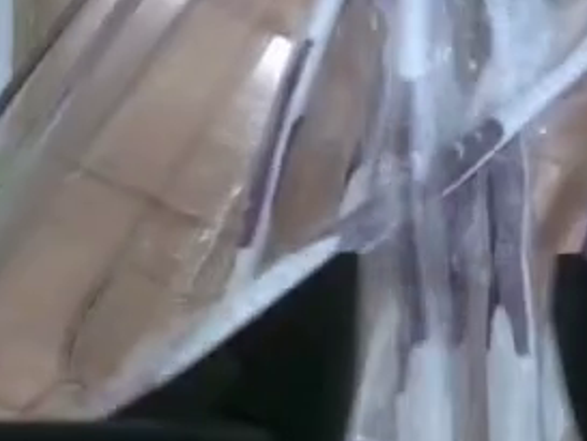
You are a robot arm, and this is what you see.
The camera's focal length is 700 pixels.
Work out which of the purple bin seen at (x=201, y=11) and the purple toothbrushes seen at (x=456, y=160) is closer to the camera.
The purple toothbrushes.
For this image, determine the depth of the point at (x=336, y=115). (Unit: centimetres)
19.4 cm.
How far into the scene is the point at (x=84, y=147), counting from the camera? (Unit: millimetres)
212 mm.
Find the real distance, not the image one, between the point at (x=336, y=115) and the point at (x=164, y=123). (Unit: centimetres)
5.2 cm.
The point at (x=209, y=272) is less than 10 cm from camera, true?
Nope.
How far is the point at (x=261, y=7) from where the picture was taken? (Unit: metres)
0.208 m.
